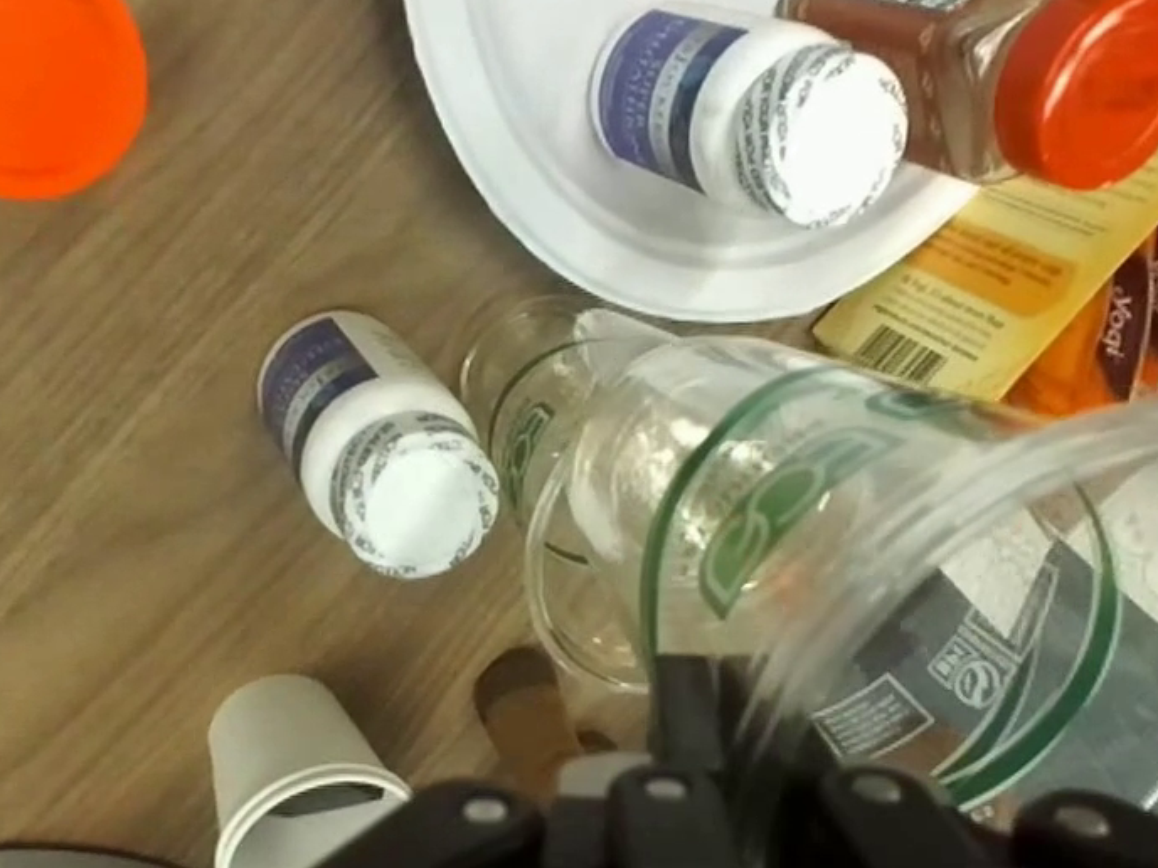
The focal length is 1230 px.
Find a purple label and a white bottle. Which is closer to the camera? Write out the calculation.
Purple label: pixel (315, 370), depth ~ 31.8 cm
White bottle: pixel (741, 105), depth ~ 28.6 cm
Depths: 28.6 < 31.8
Answer: white bottle
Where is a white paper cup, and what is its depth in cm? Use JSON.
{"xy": [285, 740], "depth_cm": 36.7}
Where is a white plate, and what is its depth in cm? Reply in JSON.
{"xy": [517, 17], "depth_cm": 32.5}
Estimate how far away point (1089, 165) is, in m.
0.28
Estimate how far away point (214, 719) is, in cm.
40.1
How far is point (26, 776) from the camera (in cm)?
38.8
